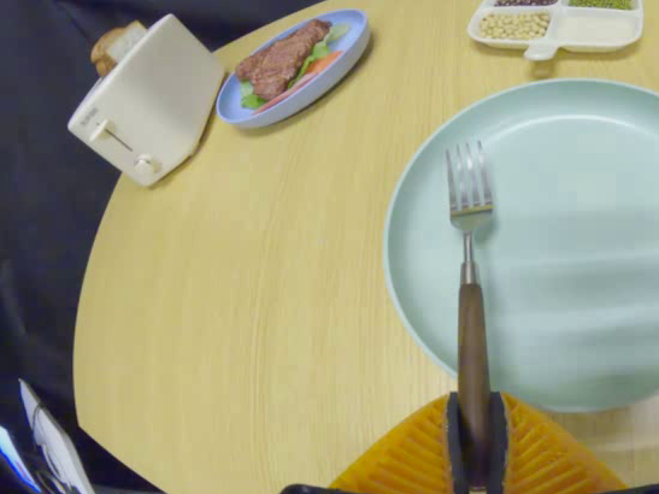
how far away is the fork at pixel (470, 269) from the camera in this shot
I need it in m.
0.177 meters
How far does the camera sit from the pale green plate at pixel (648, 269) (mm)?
143 millimeters
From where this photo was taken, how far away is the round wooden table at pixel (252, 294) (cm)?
29.1 centimeters
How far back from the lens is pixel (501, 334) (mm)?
175 millimeters
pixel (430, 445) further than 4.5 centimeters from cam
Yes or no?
yes
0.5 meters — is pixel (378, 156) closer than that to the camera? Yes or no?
yes
